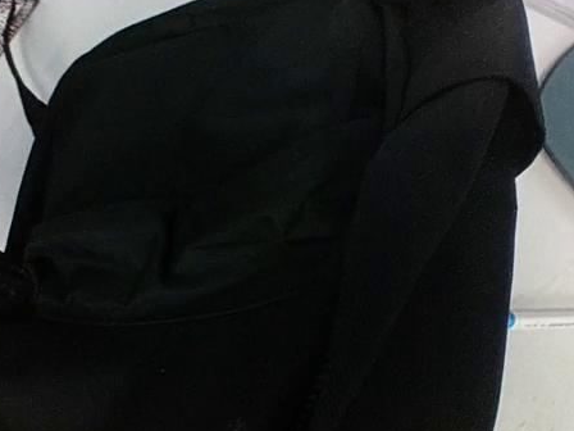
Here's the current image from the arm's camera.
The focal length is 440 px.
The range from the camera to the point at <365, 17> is 31.1 centimetres.
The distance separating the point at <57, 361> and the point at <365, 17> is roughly 34.1 centimetres.
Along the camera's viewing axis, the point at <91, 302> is 28.6 centimetres out.
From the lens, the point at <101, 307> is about 28.4 centimetres away.
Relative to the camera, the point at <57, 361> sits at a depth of 26.0 centimetres.
